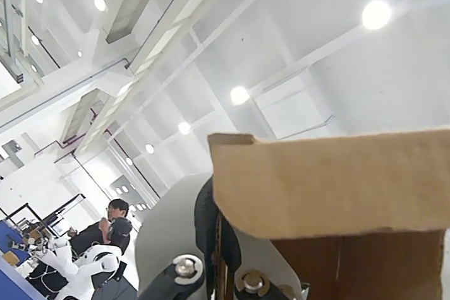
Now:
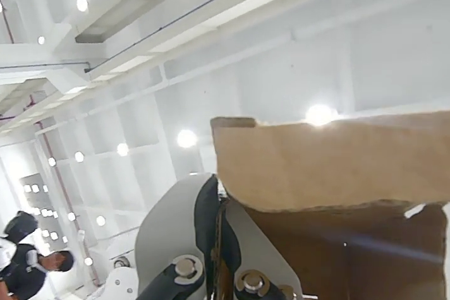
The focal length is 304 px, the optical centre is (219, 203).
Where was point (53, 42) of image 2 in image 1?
[89, 52]
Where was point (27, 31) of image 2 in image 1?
[66, 52]
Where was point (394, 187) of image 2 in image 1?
moved
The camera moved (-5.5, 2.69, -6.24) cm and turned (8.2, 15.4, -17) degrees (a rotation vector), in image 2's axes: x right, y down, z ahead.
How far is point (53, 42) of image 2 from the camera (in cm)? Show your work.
In image 1: (89, 52)
Lens distortion: too large to triangulate
Depth by eye ≈ 623.4 cm
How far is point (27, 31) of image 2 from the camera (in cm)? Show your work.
In image 1: (66, 52)
Lens distortion: too large to triangulate
Depth by eye ≈ 648.5 cm
